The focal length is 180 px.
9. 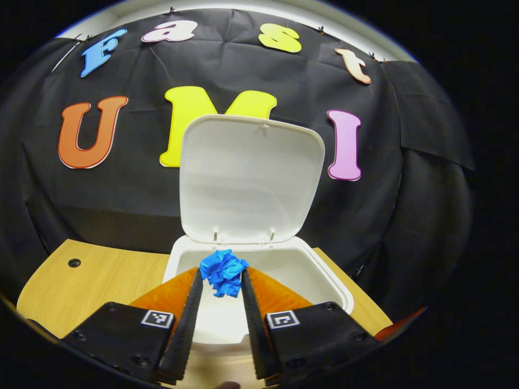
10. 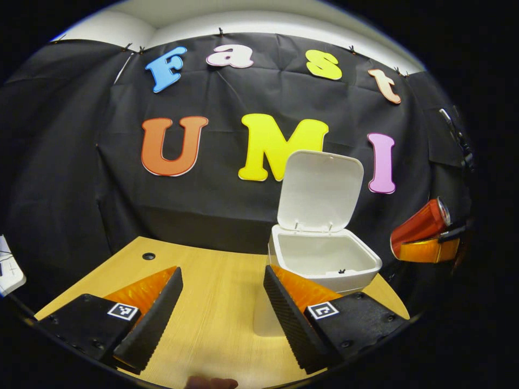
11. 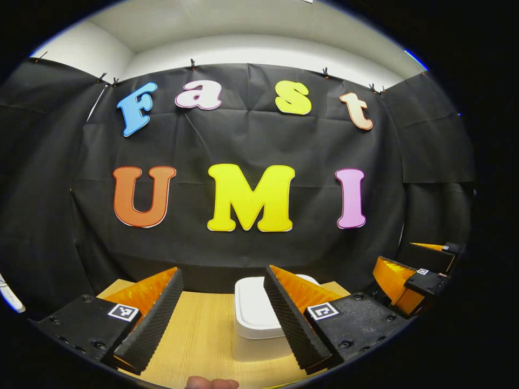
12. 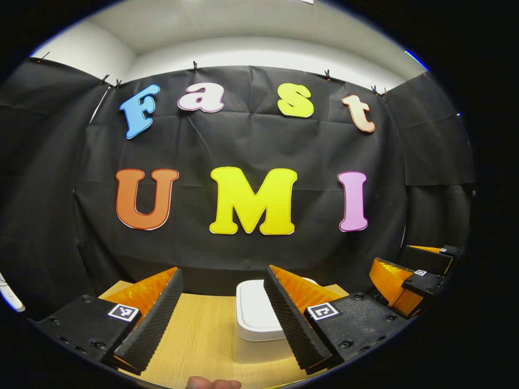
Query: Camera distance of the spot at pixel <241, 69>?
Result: 664 mm
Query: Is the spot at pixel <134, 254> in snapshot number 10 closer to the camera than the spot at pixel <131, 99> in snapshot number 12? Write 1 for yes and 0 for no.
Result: 1
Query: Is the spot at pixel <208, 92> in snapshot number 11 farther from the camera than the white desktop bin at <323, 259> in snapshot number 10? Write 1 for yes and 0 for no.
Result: 1
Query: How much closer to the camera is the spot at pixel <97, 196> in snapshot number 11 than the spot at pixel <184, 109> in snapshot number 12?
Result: 149 mm
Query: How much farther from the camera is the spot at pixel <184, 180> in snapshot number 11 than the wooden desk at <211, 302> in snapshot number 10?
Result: 227 mm
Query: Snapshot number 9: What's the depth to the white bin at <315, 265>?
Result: 213 mm
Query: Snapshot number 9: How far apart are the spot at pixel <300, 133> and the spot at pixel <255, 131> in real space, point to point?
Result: 57 mm
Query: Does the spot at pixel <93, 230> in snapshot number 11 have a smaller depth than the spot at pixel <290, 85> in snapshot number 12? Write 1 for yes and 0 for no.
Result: 1
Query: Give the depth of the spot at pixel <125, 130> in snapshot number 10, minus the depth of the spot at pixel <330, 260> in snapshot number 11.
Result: -178 mm
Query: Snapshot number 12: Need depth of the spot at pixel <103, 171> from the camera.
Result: 496 mm
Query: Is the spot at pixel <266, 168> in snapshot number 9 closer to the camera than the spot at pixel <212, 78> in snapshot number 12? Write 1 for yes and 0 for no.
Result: 1
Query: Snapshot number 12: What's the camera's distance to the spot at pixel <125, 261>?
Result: 504 mm
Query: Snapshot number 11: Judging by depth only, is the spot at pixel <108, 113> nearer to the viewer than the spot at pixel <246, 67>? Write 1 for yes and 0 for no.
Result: 1
